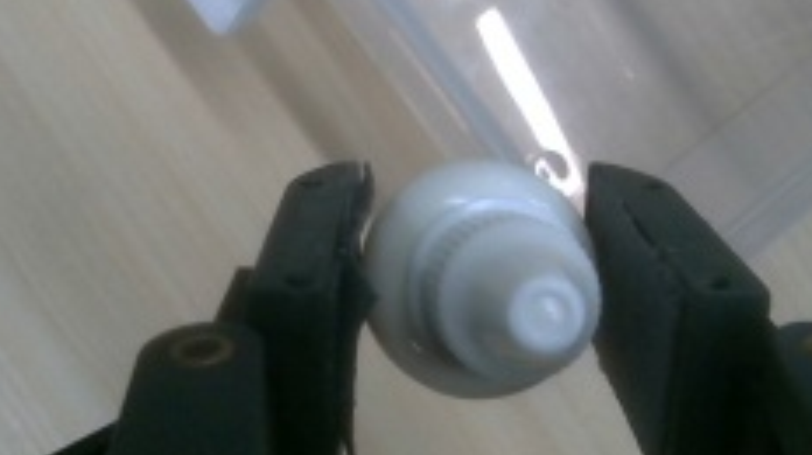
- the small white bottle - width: 25 millimeters
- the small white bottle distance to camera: 78 millimeters
